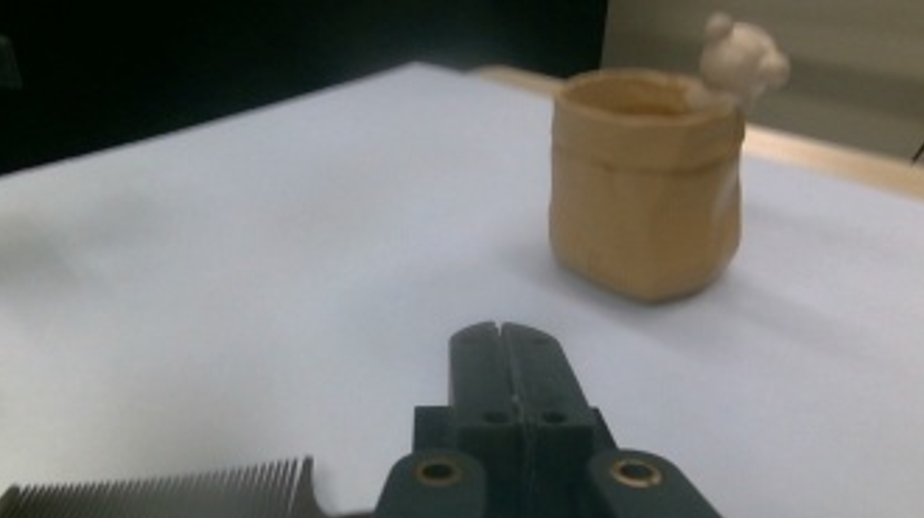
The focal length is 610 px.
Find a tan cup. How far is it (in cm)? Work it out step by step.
Pixel: (645, 214)
Edges: (553, 181), (737, 190)
Size in the image = √((737 − 553)² + (190 − 181)²) = 184 px
True size ≈ 7.4 cm
Depth = focal length × true size / size in the image = 610 × 7.4 / 184 = 24.5 cm
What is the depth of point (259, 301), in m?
0.286
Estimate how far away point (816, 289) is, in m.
0.262
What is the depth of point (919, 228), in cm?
29.6
